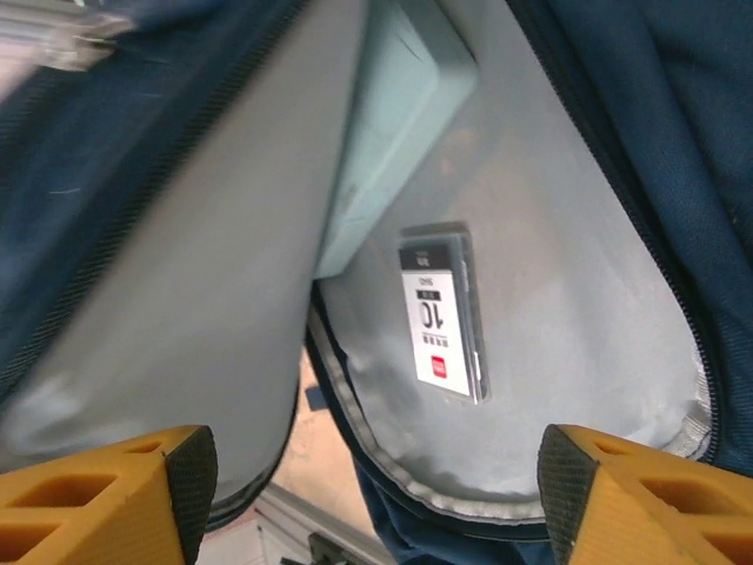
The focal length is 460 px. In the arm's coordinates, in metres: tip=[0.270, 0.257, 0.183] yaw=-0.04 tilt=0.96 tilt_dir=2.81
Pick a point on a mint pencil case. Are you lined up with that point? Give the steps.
Mint pencil case: pixel (394, 130)
Where the gripper would land if lowered straight down: (649, 338)
Offset right in the image ≈ -0.102 m
Offset up in the image ≈ 0.076 m
Image right, in the arm's axes = (cos(yaw), sin(yaw)) = (cos(-0.04), sin(-0.04)) = (0.999, -0.040)
Image up, in the arm's axes = (-sin(yaw), cos(yaw)) = (0.040, 0.999)
Move = offset right · image right + offset up · image up = -0.102 · (0.999, -0.040) + 0.076 · (0.040, 0.999) = (-0.099, 0.080) m
Goal = tip + move = (0.270, 0.257) + (-0.099, 0.080) = (0.171, 0.337) m
Distance to move = √((-0.099)² + 0.080²) = 0.127 m
Lined up (within 0.02 m)? 0.127 ≥ 0.02, so no
